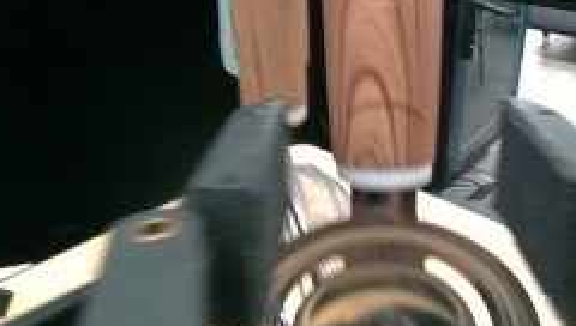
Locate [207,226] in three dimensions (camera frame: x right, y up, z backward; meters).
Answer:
(-0.011, -0.009, -0.079)

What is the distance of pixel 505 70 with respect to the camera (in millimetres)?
1976

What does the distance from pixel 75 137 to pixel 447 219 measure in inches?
35.86

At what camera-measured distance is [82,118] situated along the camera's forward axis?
1.21 meters

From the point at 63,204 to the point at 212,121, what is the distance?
0.41m

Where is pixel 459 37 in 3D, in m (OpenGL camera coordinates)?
(0.511, 0.375, -1.483)

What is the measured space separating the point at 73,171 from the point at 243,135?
1244mm

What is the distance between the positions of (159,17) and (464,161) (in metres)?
1.24

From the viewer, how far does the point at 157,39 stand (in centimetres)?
125.3

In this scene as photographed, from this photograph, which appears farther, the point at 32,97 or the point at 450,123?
the point at 450,123

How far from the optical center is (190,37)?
51.68 inches

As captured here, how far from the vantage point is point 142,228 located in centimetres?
7.6

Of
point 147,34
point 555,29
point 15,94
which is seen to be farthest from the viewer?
point 555,29

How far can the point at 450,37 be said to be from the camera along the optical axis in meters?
1.49

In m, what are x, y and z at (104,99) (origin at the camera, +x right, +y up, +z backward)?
(-0.404, 0.145, -1.227)

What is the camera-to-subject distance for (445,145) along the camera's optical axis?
1.73m

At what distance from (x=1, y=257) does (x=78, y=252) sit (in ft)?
2.46

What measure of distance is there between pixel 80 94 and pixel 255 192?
120.3cm

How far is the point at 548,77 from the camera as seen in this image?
2764mm

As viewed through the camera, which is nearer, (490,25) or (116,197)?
(116,197)

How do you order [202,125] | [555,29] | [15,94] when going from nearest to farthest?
[15,94], [202,125], [555,29]

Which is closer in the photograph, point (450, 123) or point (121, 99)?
point (121, 99)

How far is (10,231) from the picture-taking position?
1.21m
